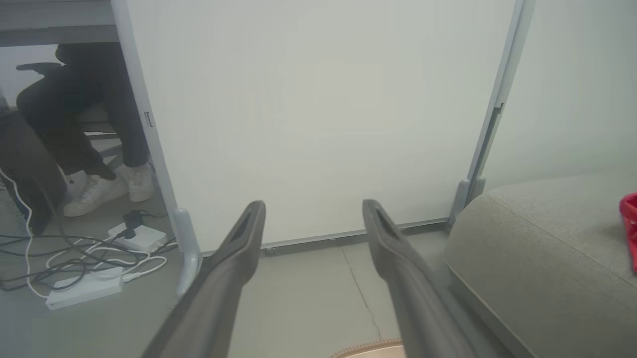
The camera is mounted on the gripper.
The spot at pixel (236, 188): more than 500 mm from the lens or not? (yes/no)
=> yes
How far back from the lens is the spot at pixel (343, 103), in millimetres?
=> 649 mm
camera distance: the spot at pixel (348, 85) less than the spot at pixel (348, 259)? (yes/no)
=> yes
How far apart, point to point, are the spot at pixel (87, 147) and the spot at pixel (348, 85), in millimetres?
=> 1199 mm
